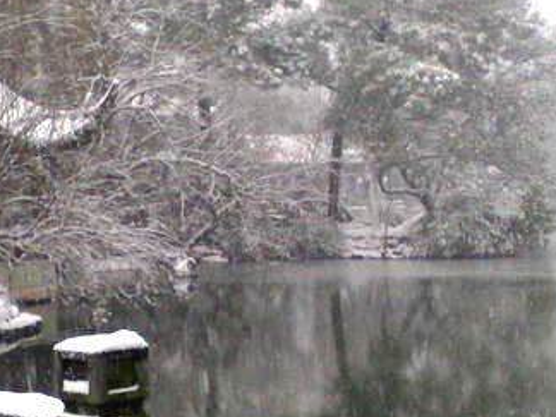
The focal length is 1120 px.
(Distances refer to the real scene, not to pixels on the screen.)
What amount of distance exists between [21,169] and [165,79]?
2.73 m

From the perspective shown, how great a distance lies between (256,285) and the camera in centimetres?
2826

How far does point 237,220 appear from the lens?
33.2m

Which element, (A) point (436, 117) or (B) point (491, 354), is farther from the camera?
(A) point (436, 117)

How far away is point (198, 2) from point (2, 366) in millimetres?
21859

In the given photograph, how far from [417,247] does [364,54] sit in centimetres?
699

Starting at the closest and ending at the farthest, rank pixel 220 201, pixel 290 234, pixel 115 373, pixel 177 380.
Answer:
pixel 115 373, pixel 177 380, pixel 220 201, pixel 290 234

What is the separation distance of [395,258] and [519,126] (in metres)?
6.70

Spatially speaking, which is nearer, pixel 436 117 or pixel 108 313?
pixel 108 313

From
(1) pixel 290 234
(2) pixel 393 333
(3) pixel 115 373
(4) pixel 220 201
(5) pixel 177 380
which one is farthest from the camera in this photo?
(1) pixel 290 234

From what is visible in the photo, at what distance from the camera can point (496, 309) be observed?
2259 cm

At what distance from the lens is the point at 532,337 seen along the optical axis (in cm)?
1872

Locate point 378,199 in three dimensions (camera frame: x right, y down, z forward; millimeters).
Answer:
(3762, -319, 42234)

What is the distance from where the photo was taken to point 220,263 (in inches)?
1445

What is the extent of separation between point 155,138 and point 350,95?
17.9 meters

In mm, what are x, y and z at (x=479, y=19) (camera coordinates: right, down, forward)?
(7136, -6694, 40202)

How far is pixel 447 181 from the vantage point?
38541mm

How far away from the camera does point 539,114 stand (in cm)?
4089

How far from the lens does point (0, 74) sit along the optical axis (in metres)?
19.8

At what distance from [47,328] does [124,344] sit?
16957mm

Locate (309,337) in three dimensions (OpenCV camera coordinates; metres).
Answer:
(0.54, 2.20, 19.05)

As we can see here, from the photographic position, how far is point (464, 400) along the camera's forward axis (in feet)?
44.9

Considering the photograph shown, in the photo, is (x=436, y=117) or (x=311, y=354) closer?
(x=311, y=354)
